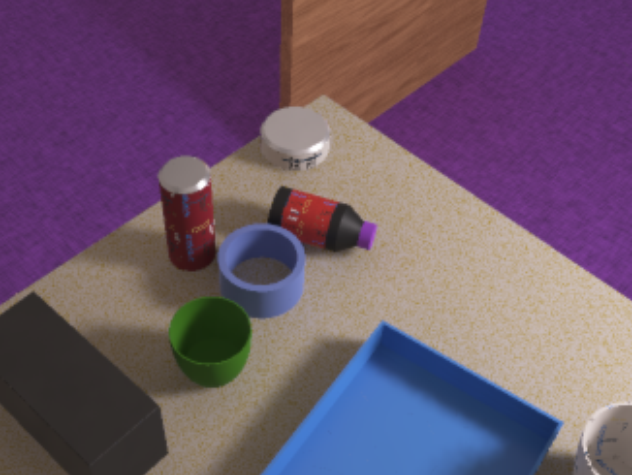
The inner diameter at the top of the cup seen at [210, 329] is 3 inches.
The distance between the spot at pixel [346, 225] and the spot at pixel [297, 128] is 7 inches.
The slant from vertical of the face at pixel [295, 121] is 90°.
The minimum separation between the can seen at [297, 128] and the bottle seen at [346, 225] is 2 inches.
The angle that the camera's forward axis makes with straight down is 40°.
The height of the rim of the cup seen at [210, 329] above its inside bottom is 2 inches.
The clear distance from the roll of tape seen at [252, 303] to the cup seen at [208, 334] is 1 inch.
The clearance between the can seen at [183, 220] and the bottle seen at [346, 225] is 2 inches.
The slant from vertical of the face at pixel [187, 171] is 90°.
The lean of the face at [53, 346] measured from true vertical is 90°.
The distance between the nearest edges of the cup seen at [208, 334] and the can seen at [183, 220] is 3 inches.
